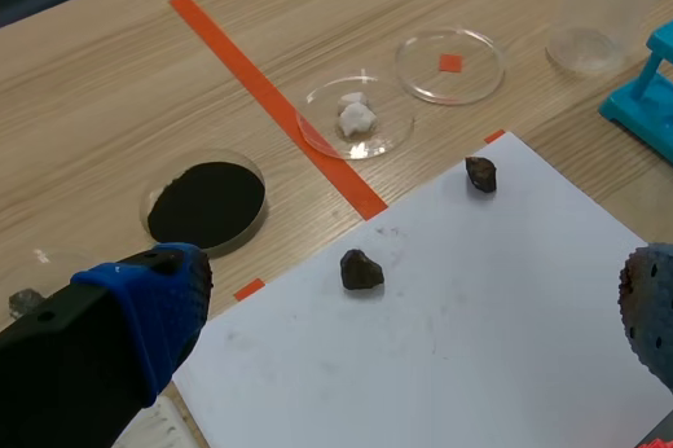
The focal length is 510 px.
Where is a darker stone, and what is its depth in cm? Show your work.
Position in the image: (361, 272)
Edge pixels: (341, 269), (381, 269)
Apparent size = 381 - 341 = 40 px
Real size ≈ 2.5 cm
Depth = focal length * real size / apparent size = 510 * 2.5 / 40 = 31.9 cm
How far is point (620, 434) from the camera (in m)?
0.280
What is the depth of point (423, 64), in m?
0.432
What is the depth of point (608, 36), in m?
0.398
